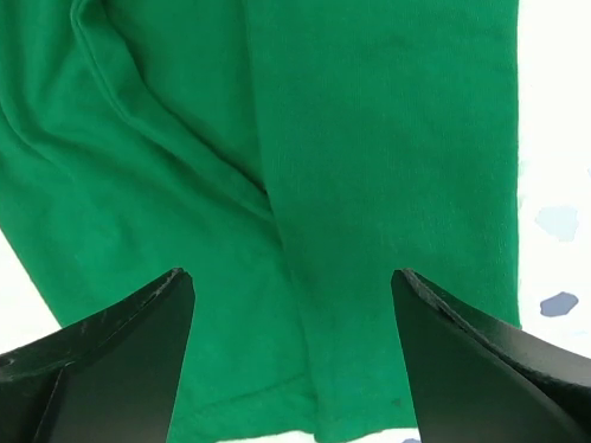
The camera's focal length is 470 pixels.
Prompt: Which is nearer to us in this shot, pixel column 158, row 11 or pixel column 259, row 402?
Response: Pixel column 158, row 11.

Prompt: is the camera less than 50 centimetres away from pixel column 499, row 241
Write 1 for yes and 0 for no.
Response: 1

Prompt: What's the range from the camera to pixel column 554, row 269? Roughly is fine. Write numbers in words.
Response: Twenty centimetres.

Prompt: If I'm looking through this camera, how far away is pixel column 168, row 295? Roughly is fine. Write numbers in words.
Response: Twelve centimetres.

Prompt: distance from camera to pixel column 538, row 139? Roughly is fine. Write numbers in words.
Response: Seventeen centimetres.

Prompt: Depth estimate for pixel column 519, row 374, please. Roughly is fine. Write numbers in words.
Response: Seven centimetres.

